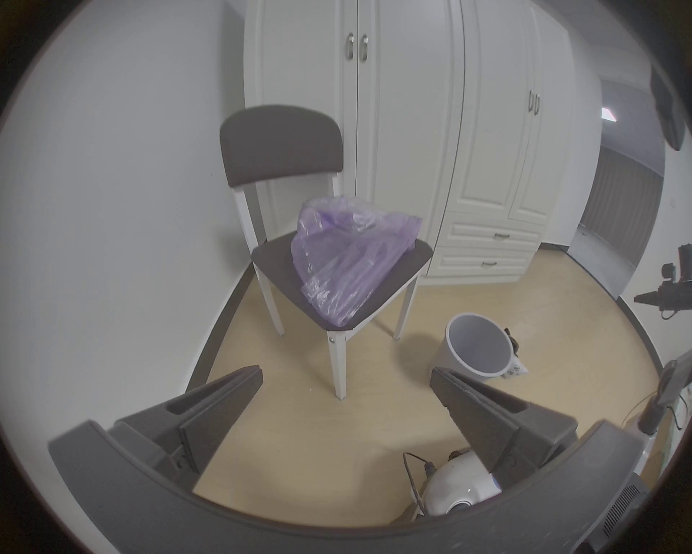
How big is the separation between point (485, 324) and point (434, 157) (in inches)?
25.10

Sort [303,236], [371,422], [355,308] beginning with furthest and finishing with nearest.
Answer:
[371,422]
[303,236]
[355,308]

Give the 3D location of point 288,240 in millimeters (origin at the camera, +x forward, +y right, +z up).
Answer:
(507, -159, 105)

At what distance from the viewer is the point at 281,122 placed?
388mm

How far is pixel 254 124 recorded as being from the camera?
0.346 meters

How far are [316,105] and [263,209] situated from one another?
0.447 meters

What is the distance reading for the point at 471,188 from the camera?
67.1cm

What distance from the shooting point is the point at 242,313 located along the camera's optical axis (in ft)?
2.794

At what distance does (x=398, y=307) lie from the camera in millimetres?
897

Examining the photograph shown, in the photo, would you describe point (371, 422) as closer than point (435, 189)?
Yes

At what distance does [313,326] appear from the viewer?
0.808m

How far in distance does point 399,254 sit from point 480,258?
32.77 inches

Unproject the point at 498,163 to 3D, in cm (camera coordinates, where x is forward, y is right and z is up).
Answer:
(59.1, 67.1, 50.0)

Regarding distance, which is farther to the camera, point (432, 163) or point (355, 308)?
point (432, 163)

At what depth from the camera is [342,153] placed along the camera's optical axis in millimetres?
567

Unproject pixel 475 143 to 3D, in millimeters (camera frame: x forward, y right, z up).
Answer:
(552, 522, 539)

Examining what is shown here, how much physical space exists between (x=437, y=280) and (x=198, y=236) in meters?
1.169

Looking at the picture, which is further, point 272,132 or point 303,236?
point 272,132

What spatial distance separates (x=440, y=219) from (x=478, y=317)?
45.8cm

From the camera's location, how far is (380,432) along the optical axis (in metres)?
0.469

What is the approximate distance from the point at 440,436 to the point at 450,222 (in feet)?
2.768

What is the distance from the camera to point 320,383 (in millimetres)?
603

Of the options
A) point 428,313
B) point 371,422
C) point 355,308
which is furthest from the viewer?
point 428,313
